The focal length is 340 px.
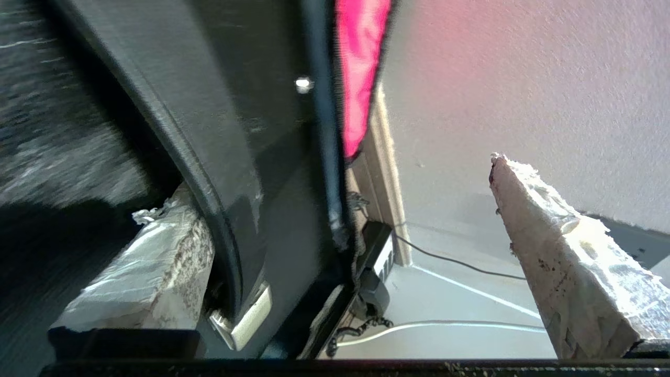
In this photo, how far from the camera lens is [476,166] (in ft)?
1.446

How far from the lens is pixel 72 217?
106mm

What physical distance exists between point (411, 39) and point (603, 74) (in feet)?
0.553

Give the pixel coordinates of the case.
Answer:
(261,157)

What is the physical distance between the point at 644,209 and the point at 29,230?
19.94 inches

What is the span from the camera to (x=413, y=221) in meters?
0.650

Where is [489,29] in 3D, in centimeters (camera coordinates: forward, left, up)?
(29.0, -13.5, 14.2)

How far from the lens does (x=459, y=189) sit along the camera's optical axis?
1.642 ft

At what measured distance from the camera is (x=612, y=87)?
279 millimetres

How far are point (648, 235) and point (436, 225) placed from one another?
11.79 inches

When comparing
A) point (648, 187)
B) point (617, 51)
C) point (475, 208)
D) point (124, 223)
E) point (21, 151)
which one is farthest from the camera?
point (475, 208)

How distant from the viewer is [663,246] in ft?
1.292

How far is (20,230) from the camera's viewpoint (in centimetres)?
9.6

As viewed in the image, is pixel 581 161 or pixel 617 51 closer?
pixel 617 51

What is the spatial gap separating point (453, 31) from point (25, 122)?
318mm

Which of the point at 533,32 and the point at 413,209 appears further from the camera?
the point at 413,209

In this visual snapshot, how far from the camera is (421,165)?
496mm

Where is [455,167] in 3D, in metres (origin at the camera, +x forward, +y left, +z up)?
(0.464, -0.167, 0.033)
